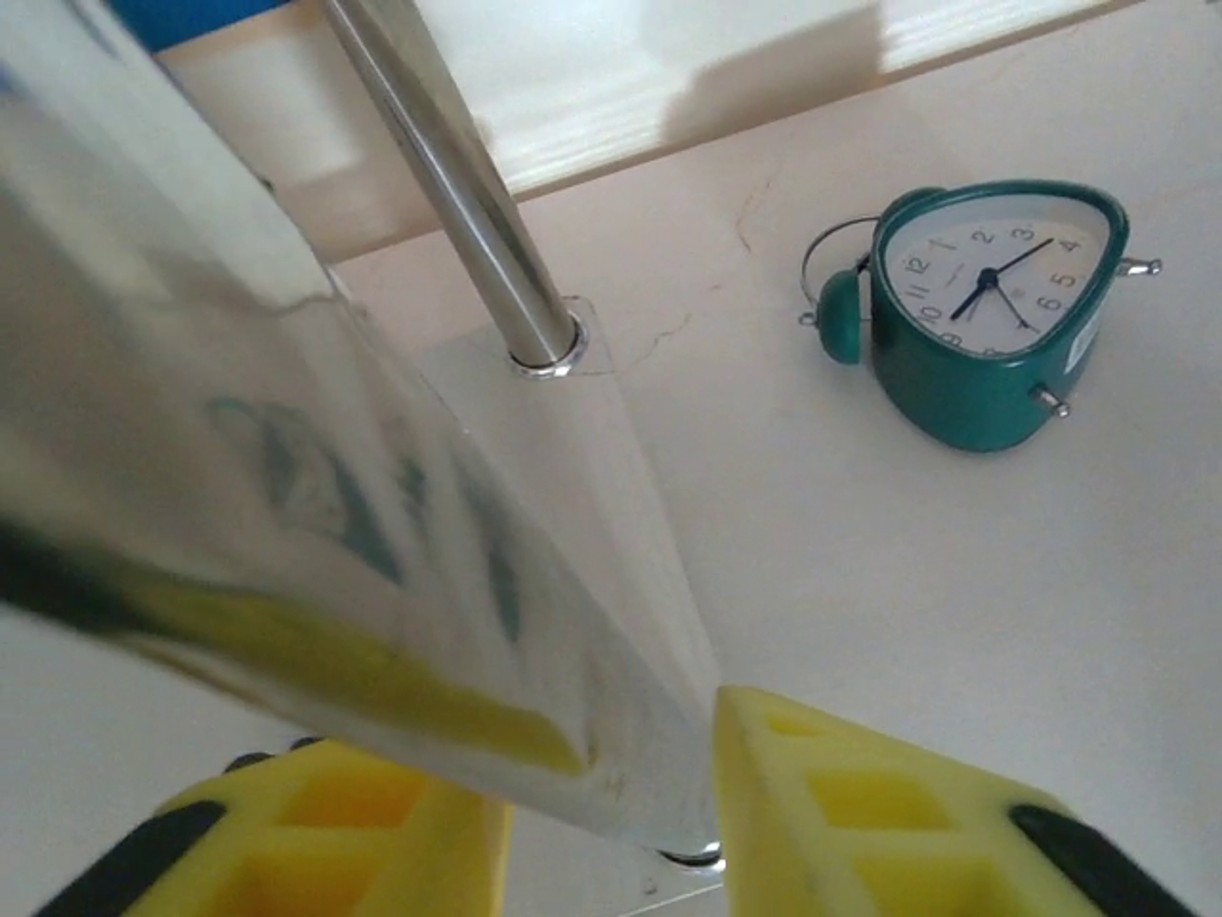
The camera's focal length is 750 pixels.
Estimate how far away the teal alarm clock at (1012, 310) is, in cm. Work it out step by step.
Physical span: about 9.0 cm
Edge pixels: (887, 208), (1084, 368)
Span in the image = sqrt((1084 - 887)^2 + (368 - 208)^2) = 254 px
Depth = focal length * physical span / span in the image = 750 * 9.0 / 254 = 26.6 cm
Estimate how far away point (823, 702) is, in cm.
25.3
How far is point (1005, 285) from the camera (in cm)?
25.1
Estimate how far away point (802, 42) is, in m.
0.370
